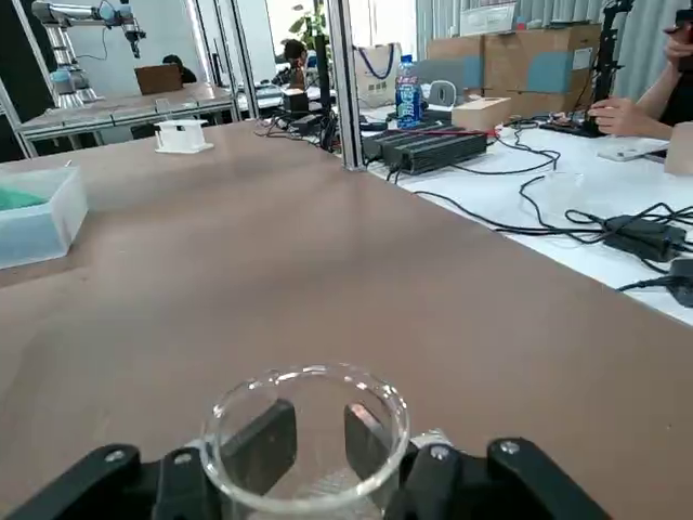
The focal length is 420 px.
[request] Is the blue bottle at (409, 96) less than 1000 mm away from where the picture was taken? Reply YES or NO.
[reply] NO
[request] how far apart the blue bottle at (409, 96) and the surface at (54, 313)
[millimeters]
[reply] It's about 1215 mm.
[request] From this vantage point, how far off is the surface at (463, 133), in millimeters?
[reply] 1037 mm.
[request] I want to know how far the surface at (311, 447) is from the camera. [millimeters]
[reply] 160 mm from the camera.
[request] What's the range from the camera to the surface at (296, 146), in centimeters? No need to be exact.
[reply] Maybe 137 cm.
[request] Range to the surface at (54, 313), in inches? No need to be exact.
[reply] 22 in.
